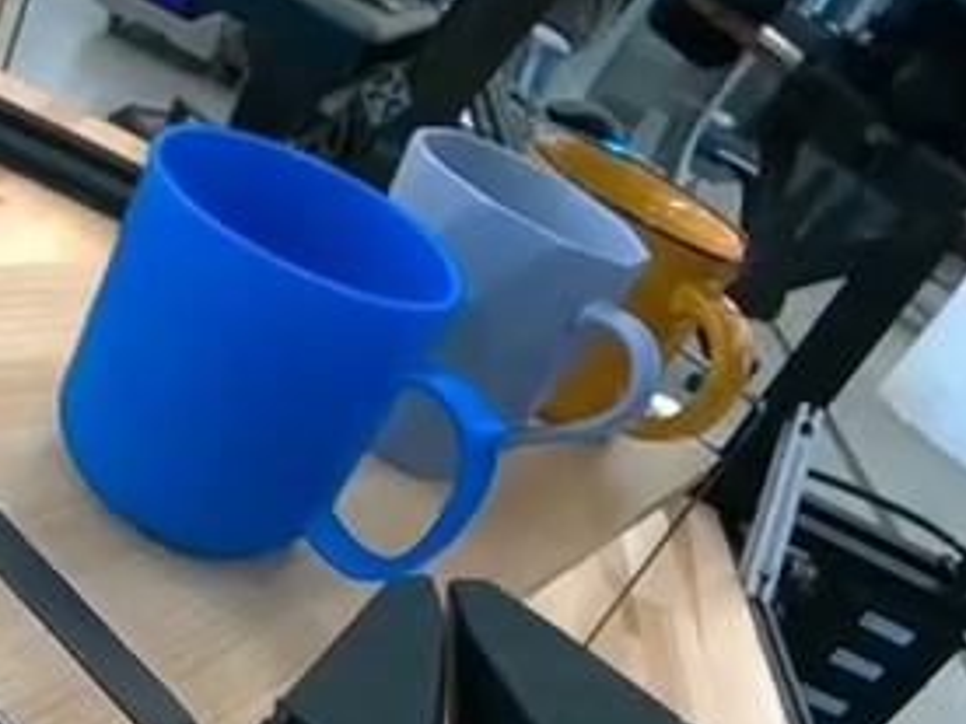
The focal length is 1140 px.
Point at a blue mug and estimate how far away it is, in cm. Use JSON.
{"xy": [281, 292], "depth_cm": 25.7}
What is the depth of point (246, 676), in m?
0.283
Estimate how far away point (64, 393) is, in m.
0.312
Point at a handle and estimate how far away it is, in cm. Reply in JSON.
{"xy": [477, 421], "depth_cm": 26.7}
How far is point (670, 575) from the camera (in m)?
0.775
